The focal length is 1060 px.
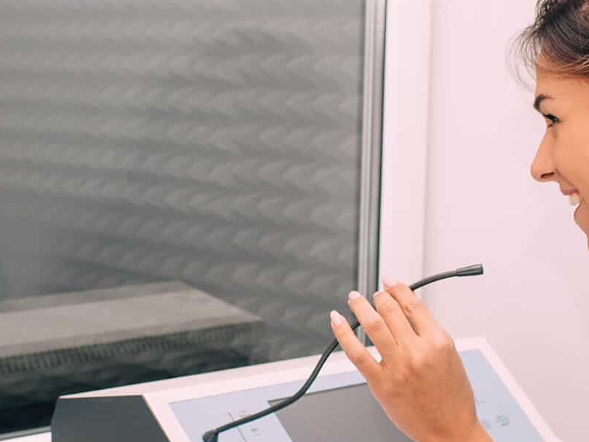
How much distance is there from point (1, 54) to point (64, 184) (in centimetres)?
20

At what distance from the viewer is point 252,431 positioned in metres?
1.16

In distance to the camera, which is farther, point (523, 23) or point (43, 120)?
point (523, 23)

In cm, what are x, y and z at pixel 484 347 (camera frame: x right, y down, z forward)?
(26, 17, 145)

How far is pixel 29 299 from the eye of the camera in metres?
1.42

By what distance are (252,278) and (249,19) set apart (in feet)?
1.33

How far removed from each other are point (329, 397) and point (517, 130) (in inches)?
27.1

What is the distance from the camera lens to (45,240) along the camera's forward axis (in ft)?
4.71

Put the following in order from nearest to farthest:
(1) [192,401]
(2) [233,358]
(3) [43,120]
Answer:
(1) [192,401] → (3) [43,120] → (2) [233,358]

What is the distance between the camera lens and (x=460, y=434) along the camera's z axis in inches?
39.9

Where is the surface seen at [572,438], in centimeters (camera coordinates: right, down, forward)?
(45, 35, 172)

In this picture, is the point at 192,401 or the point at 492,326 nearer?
the point at 192,401

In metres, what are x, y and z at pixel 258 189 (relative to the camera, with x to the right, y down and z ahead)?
(-0.06, -0.05, 1.70)

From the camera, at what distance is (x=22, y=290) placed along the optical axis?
1415mm

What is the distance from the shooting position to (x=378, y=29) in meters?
1.85

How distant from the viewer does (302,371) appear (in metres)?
1.27

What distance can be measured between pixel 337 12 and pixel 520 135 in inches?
14.5

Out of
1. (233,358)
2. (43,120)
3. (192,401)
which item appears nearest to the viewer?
(192,401)

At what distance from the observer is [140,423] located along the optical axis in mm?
1119

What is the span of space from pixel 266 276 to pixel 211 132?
257 mm

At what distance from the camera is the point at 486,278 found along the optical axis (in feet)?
6.00

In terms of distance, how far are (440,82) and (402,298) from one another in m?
0.89

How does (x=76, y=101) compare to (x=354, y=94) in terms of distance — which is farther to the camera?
(x=354, y=94)
